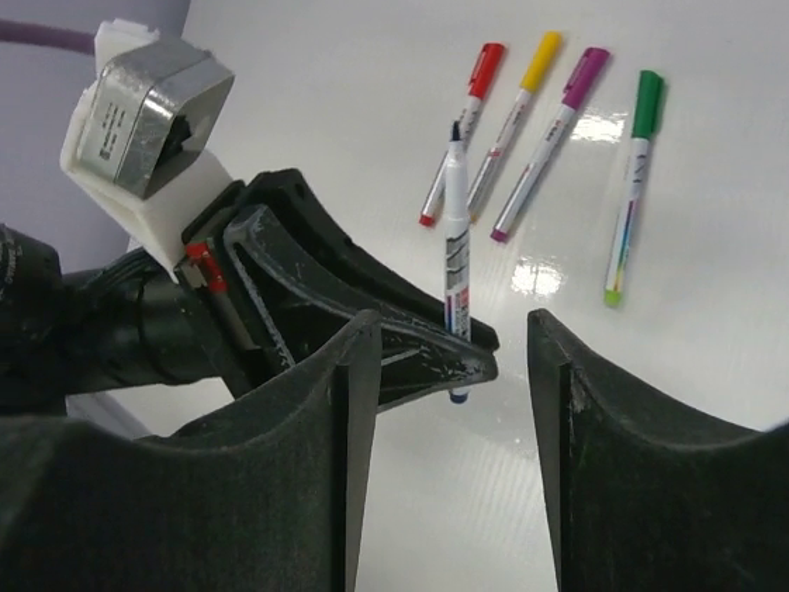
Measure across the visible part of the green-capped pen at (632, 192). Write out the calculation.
Actual span ≈ 14.1 cm
Opposite edges: (614, 305), (653, 72)
Span in pixels = sqrt((653 - 614)^2 + (305 - 72)^2) = 236 px
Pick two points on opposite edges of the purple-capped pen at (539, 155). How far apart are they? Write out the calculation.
Actual span ≈ 13.9 cm
Opposite edges: (494, 239), (598, 50)
Span in pixels = sqrt((598 - 494)^2 + (239 - 50)^2) = 216 px
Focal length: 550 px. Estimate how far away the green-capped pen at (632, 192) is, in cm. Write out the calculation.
Distance from the camera = focal length * actual span / span in pixels = 550 * 14.1 / 236 = 32.9 cm
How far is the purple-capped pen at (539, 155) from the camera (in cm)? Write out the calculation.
Distance from the camera = focal length * actual span / span in pixels = 550 * 13.9 / 216 = 35.4 cm
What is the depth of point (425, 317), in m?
0.24
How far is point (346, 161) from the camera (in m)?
0.48
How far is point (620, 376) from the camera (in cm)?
9.7
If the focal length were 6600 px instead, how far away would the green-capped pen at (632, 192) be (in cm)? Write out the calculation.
Distance from the camera = focal length * actual span / span in pixels = 6600 * 14.1 / 236 = 394.3 cm
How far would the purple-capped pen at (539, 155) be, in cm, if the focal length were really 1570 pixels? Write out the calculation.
Distance from the camera = focal length * actual span / span in pixels = 1570 * 13.9 / 216 = 101.0 cm
